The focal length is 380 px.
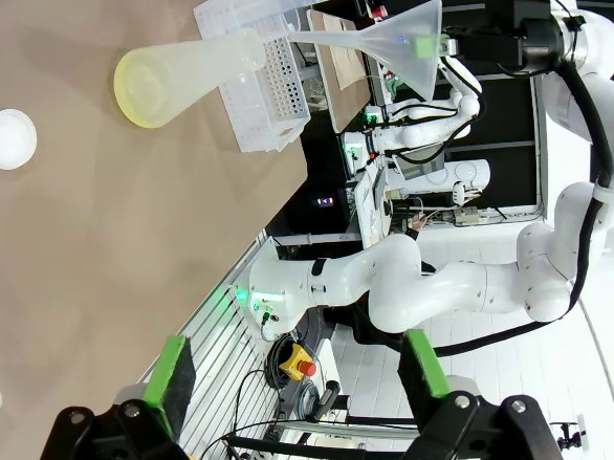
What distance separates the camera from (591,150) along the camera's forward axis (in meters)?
3.840

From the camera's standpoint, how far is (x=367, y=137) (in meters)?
1.868

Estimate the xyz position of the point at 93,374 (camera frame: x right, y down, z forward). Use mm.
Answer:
(-214, 145, 320)

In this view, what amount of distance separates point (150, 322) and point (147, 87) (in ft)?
0.955

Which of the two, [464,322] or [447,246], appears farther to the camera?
[447,246]

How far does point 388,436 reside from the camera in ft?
2.629

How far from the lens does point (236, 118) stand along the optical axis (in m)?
0.614

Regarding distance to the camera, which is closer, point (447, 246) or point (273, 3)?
point (273, 3)

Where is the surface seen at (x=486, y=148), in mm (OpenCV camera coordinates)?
(2390, -1091, 4585)

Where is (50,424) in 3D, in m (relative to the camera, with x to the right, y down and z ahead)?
(-0.234, 0.178, 0.257)

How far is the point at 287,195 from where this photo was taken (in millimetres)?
823

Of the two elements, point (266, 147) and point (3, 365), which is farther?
point (266, 147)

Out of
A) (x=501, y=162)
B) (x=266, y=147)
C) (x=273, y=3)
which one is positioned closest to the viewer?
(x=273, y=3)

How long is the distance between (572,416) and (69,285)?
113.80 inches

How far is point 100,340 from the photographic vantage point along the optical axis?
13.23 inches

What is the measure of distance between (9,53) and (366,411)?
2842mm

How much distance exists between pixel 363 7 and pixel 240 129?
3697 millimetres

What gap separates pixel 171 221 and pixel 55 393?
10.20 inches

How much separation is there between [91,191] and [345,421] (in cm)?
127.3

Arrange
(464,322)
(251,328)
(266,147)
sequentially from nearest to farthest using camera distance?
(266,147) < (251,328) < (464,322)

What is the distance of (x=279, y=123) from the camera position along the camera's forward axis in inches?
30.68

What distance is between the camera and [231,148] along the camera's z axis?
2.023 feet

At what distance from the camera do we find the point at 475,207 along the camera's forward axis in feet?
15.751
